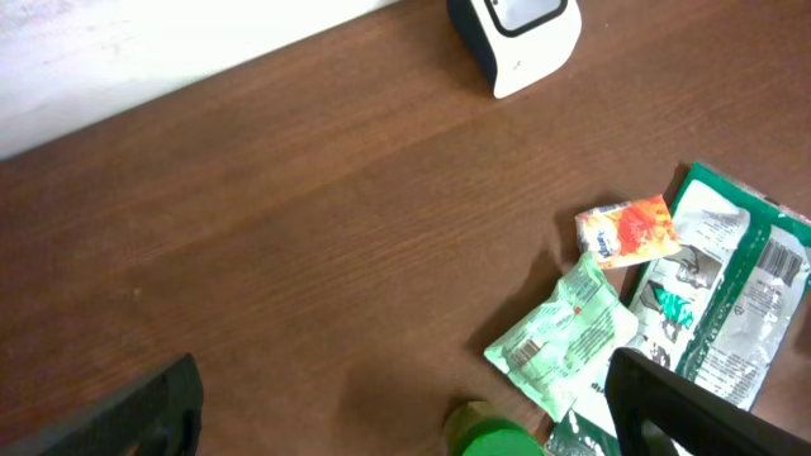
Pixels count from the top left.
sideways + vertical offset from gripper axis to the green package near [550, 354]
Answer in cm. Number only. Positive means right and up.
[11.9, -17.0]
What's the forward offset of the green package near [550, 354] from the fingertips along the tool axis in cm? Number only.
19.0
